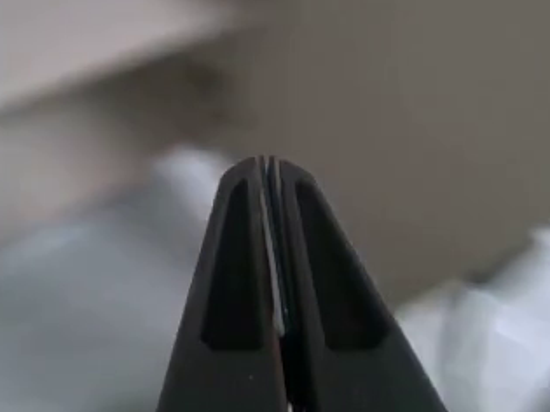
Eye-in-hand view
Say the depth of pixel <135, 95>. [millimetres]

904 mm

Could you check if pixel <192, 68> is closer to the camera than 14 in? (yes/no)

no

